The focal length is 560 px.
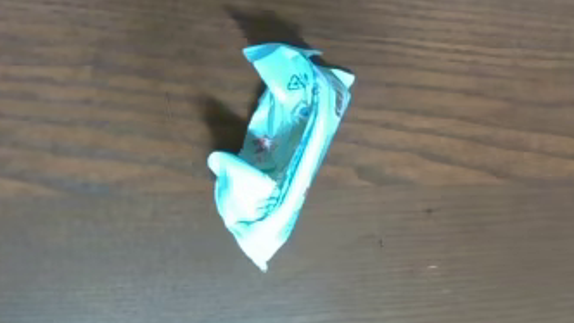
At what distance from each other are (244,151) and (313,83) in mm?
58

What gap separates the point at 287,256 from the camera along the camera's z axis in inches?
13.06

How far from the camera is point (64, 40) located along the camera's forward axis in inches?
12.67

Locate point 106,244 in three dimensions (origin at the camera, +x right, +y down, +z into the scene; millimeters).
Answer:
(-98, 46, 314)

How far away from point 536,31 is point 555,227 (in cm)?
13.5

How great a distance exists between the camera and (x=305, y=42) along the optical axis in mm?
347

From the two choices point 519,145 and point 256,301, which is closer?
point 256,301

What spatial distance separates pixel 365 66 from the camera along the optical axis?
0.353m

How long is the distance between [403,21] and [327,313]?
0.622 feet

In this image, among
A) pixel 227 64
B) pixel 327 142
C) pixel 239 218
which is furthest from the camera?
pixel 227 64

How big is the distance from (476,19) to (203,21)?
0.177 metres

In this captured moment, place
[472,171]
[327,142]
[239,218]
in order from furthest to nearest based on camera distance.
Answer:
[472,171] > [327,142] > [239,218]

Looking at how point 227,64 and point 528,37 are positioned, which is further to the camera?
point 528,37

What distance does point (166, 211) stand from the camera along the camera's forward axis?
0.322m

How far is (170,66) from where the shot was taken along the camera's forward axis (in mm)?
331

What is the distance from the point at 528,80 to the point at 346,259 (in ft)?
0.577

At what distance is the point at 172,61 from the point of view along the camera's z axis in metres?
0.331

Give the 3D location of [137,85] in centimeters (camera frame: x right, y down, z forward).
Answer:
(-8.2, -4.2, 32.6)

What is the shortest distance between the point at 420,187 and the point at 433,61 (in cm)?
8.2

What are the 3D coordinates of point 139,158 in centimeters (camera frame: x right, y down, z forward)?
(-8.1, -0.1, 32.2)

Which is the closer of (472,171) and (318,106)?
(318,106)

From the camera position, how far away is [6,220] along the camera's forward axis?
12.05 inches

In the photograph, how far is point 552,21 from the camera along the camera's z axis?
383mm
